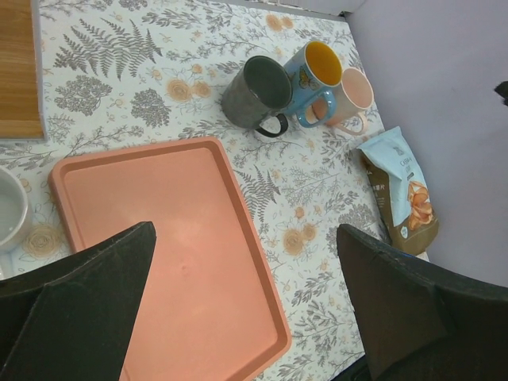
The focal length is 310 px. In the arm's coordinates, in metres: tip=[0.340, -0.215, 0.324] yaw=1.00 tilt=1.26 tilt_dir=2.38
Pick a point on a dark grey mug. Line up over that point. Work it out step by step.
Dark grey mug: at (258, 91)
Spot straight below the gripper: (123, 272)
Gap right in the picture ≈ 0.146 m
Gap up in the picture ≈ 0.273 m
Picture right, in the arm's axes = (cos(yaw), sin(yaw)) = (cos(1.00), sin(1.00)) = (0.540, 0.841)
Picture up, in the arm's axes = (-sin(yaw), cos(yaw)) = (-0.841, 0.540)
Move = gap right * picture right + gap up * picture up = 0.146 * (0.540, 0.841) + 0.273 * (-0.841, 0.540) = (-0.151, 0.270) m
New position = tip + move = (0.340, -0.215) + (-0.151, 0.270) = (0.189, 0.055) m
Length of the move = sqrt((-0.151)^2 + 0.270^2) = 0.309 m
Lined up to begin with (within 0.02 m)? 0.309 >= 0.02, so no
